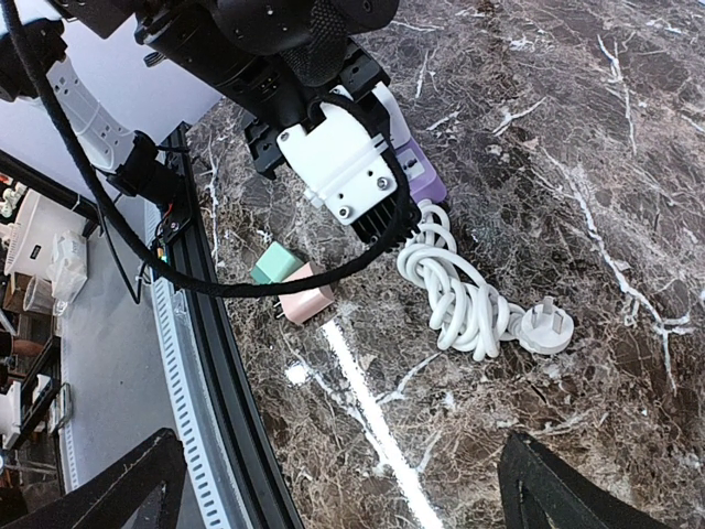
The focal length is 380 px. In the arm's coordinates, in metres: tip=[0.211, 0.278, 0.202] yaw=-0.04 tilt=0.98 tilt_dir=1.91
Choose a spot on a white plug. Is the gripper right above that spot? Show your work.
White plug: at (546, 324)
Spot straight below the gripper: (471, 433)
Gap right in the picture ≈ 0.063 m
Gap up in the picture ≈ 0.063 m
Picture right, in the arm's axes = (cos(yaw), sin(yaw)) = (cos(-0.04), sin(-0.04)) = (0.999, -0.040)
Picture up, in the arm's axes = (-sin(yaw), cos(yaw)) = (0.040, 0.999)
Move = gap right × picture right + gap up × picture up = 0.063 × (0.999, -0.040) + 0.063 × (0.040, 0.999) = (0.065, 0.060) m
Target = tip + move = (0.211, 0.278) + (0.065, 0.060) = (0.276, 0.338) m
Length of the move = √(0.065² + 0.060²) = 0.088 m
Lined up (within 0.02 m)? 0.088 ≥ 0.02, so no
